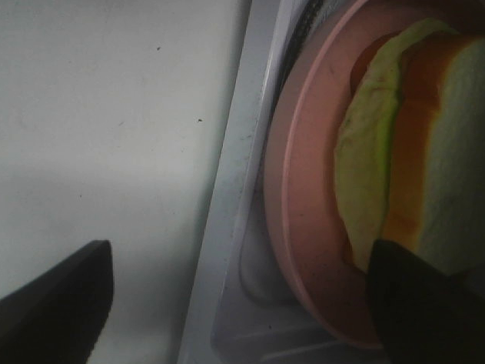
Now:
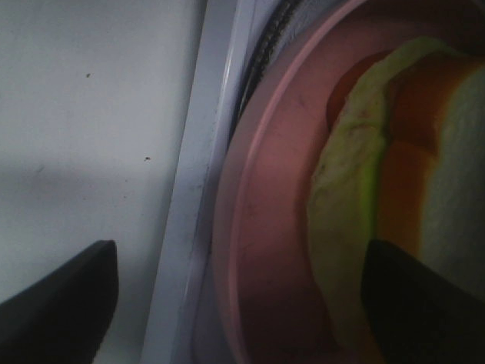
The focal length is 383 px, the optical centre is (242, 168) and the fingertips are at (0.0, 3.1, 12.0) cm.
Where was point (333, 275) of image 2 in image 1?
[354, 210]
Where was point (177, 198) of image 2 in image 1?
[227, 149]
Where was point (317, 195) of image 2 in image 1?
[343, 143]
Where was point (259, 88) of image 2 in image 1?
[300, 57]
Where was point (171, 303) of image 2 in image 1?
[223, 230]
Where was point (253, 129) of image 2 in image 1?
[298, 89]
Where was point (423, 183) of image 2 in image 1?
[428, 131]
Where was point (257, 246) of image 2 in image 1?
[294, 185]
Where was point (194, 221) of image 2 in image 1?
[244, 163]
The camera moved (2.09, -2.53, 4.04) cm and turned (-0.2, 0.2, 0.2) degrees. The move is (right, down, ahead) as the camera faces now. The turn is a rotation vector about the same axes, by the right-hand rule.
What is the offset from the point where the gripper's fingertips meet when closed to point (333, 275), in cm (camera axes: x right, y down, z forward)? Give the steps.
In image 1: (354, 210)
Lens distortion: small
Corrected for the turn = (354, 210) rotated by (0.2, -0.2, -0.2) degrees = (353, 208)
Disparity in y = 208 - 275 = -67 px
Pixels from centre = 208 - 168 = 40 px
Depth = (focal length * move down - pixels from centre * move ahead) / disparity = (383 * (-2.53) - 40 * 4.04) / (-67) = (-968.99 - 161.6) / (-67) = -1130.59 / (-67) = 16.9 cm
Right of the camera = (x - centre x) * depth / focal length = (333 - 242) * 16.9 / 383 = 4.0 cm
Down from the camera = (y - centre y) * depth / focal length = (275 - 168) * 16.9 / 383 = 4.7 cm
From the fingertips = (right, down, depth) - fingertips = (4.0, 4.7, 16.9) - (0.0, 3.1, 12.0) = (4.0, 1.6, 4.9) cm
If I closed now, would that point be between the fingertips? no
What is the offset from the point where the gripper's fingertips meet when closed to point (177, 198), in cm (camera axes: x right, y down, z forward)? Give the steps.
In image 1: (227, 149)
Lens distortion: small
Corrected for the turn = (227, 149) rotated by (0.2, -0.2, -0.2) degrees = (226, 148)
Disparity in y = 148 - 198 = -50 px
Pixels from centre = 148 - 168 = -20 px
Depth = (focal length * move down - pixels from centre * move ahead) / disparity = (383 * (-2.53) - (-20) * 4.04) / (-50) = (-968.99 - (-80.8)) / (-50) = -888.19 / (-50) = 17.8 cm
Right of the camera = (x - centre x) * depth / focal length = (177 - 242) * 17.8 / 383 = -3.0 cm
Down from the camera = (y - centre y) * depth / focal length = (198 - 168) * 17.8 / 383 = 1.4 cm
From the fingertips = (right, down, depth) - fingertips = (-3.0, 1.4, 17.8) - (0.0, 3.1, 12.0) = (-3.0, -1.7, 5.8) cm
If I closed now, would that point be between the fingertips? no
